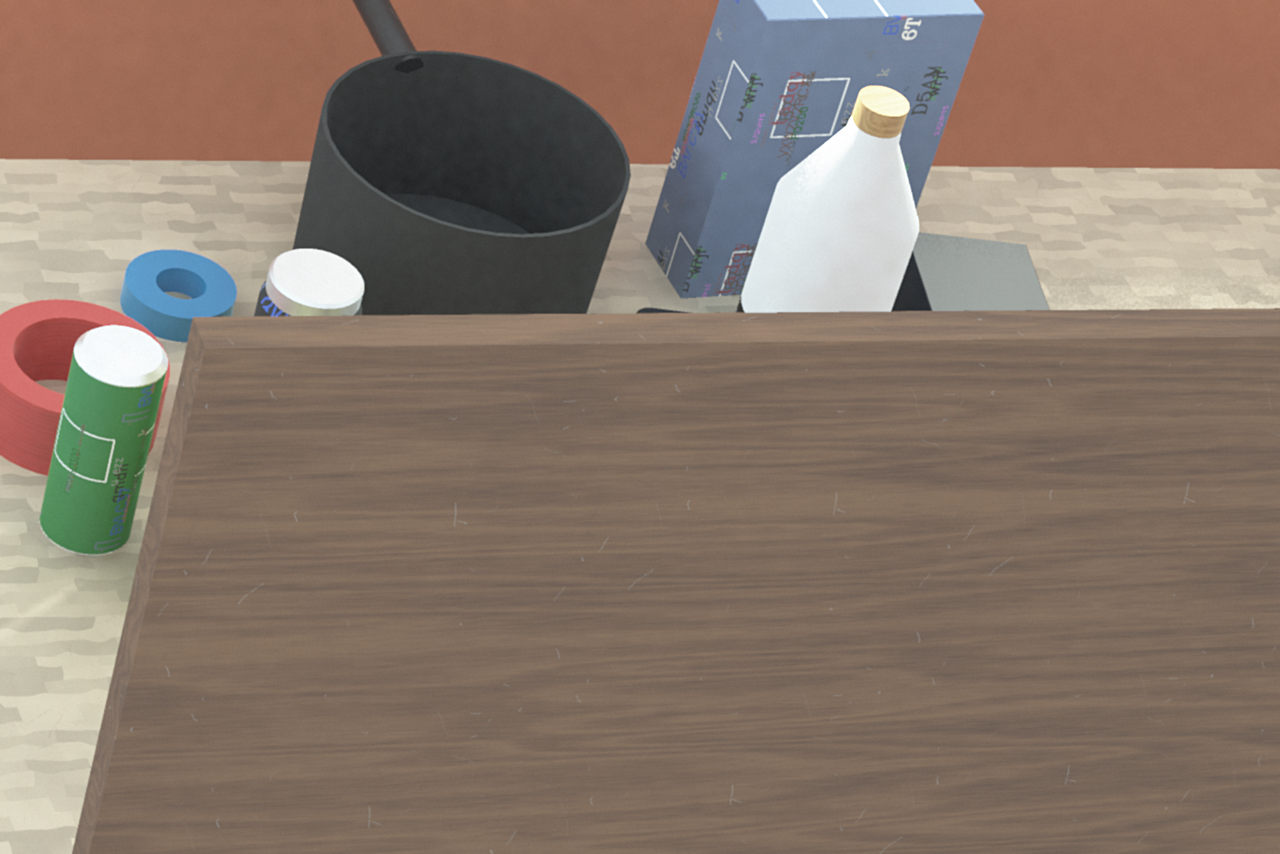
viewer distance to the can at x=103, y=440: 7.5 ft.
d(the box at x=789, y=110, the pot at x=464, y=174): 0.8 ft.
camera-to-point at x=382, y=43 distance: 8.7 ft.
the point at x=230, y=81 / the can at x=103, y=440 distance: 2.0 ft.
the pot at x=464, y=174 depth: 8.9 ft.
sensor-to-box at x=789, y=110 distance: 8.6 ft.
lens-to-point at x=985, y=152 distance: 10.3 ft.
